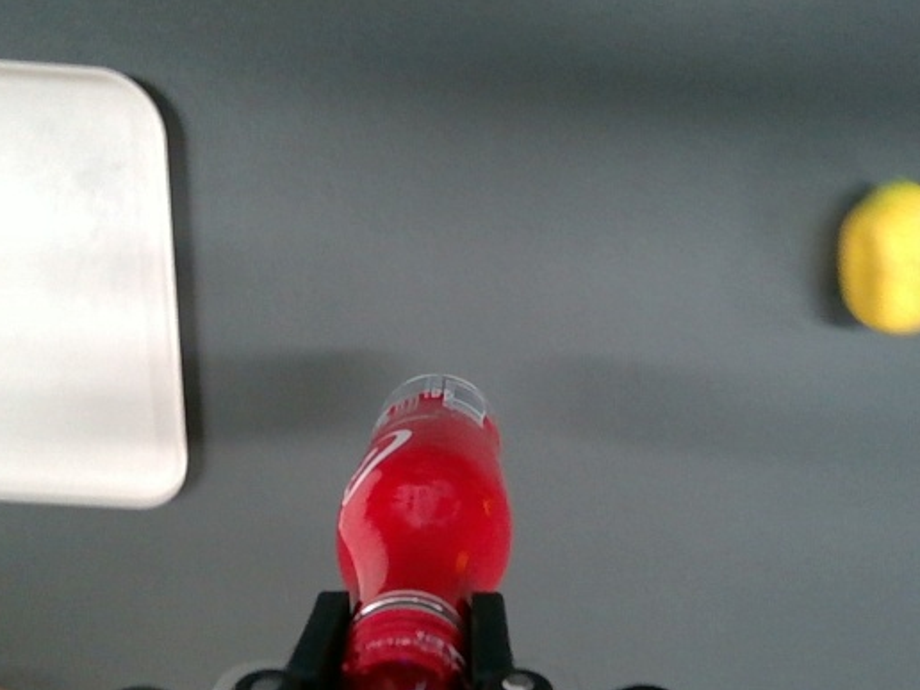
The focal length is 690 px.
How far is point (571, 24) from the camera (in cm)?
37.1
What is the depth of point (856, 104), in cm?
38.8
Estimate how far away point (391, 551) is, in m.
0.160
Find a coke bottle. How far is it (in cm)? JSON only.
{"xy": [419, 501], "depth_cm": 17.2}
